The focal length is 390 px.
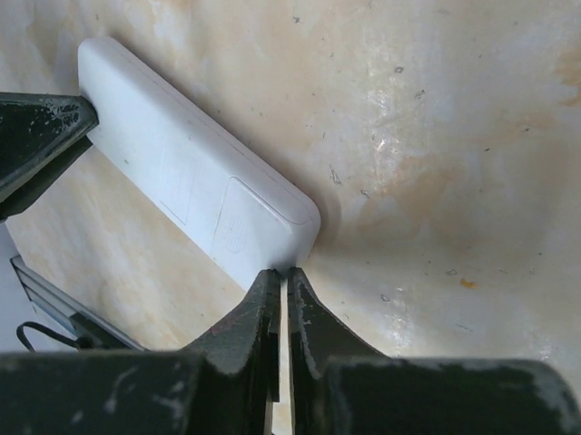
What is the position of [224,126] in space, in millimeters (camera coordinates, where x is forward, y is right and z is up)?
(156, -26, 36)

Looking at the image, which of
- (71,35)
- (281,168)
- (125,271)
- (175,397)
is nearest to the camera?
(175,397)

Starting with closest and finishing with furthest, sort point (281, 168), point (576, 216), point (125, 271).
point (576, 216) → point (281, 168) → point (125, 271)

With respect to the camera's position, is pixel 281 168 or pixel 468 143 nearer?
pixel 468 143

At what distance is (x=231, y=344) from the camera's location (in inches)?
3.01

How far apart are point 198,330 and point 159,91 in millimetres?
157

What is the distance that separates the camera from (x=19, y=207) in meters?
0.210

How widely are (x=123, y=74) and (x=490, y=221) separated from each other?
14.4 cm

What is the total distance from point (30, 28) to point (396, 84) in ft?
0.767

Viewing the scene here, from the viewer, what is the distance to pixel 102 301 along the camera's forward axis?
1.194 ft

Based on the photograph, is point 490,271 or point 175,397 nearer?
point 175,397

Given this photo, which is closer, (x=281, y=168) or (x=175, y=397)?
(x=175, y=397)

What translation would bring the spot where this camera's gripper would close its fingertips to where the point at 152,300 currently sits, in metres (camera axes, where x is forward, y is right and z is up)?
(0.132, -0.096, -0.038)

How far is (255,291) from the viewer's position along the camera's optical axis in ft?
0.368

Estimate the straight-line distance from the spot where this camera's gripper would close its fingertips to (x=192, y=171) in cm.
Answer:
5.3

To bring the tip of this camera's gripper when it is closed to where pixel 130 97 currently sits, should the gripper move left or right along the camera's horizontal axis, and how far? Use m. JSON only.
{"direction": "left", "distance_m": 0.061}

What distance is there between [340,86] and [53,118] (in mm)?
131

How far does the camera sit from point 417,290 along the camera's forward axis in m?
0.128

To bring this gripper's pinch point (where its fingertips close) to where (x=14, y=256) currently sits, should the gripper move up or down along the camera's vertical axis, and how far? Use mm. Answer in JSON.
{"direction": "down", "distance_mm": 35}

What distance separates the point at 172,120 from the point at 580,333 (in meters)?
0.145

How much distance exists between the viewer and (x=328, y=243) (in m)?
0.146

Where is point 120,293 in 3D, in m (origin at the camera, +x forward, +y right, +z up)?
(0.320, -0.139, -0.062)

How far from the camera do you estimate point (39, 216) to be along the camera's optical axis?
384 millimetres

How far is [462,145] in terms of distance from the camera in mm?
100

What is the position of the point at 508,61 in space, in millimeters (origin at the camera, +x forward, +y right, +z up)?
(87, 49, 35)

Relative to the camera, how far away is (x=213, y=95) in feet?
0.502

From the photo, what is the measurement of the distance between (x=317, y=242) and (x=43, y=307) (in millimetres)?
552
